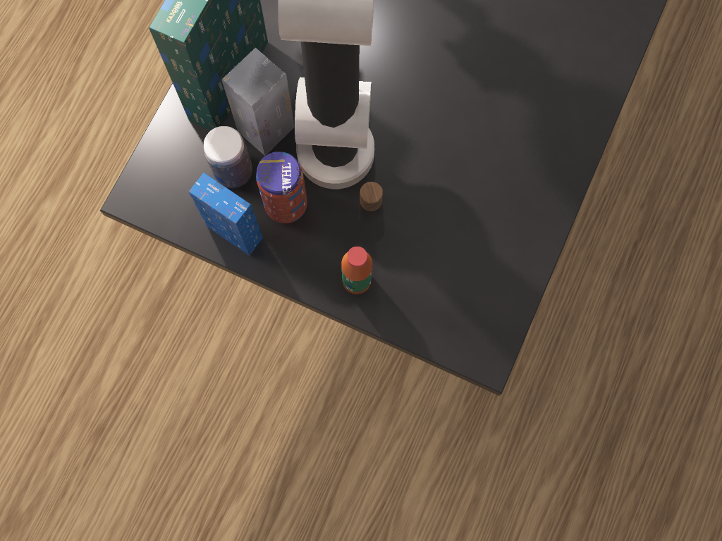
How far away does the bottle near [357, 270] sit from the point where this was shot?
1.34 metres
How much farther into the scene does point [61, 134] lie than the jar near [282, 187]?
1.07 metres
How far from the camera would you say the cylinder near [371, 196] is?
1.45 metres
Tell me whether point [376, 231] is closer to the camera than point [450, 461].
Yes
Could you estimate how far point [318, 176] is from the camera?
1.47 metres
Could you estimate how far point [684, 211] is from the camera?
2.37 metres
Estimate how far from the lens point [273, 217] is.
1.46 metres
